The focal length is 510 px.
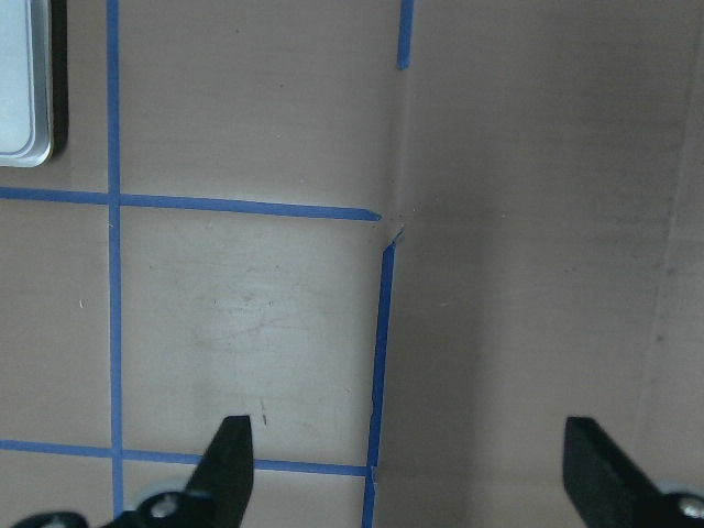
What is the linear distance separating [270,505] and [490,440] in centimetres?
21.0

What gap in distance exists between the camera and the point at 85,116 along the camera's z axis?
423mm

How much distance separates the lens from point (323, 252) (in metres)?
0.437

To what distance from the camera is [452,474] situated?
18.34 inches

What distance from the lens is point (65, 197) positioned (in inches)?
17.01

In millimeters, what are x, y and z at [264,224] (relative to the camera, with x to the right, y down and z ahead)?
(-77, -35, 434)

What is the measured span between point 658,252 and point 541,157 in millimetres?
133

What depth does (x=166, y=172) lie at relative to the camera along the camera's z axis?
42.9 cm

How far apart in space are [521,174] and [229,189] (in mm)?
246

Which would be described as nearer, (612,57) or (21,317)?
(612,57)

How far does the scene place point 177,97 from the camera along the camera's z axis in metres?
0.420

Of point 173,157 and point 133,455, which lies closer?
point 173,157

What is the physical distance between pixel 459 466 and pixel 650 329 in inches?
8.24

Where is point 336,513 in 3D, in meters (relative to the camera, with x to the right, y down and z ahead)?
(-0.017, 0.229, 0.472)

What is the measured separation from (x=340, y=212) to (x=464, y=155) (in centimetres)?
11.4

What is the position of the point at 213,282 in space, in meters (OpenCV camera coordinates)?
(-0.122, 0.014, 0.442)

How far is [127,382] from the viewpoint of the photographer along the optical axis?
17.93 inches

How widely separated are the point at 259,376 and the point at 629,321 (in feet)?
1.083

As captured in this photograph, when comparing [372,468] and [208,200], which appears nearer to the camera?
[208,200]

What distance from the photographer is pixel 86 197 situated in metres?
0.432

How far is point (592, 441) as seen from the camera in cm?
12.9
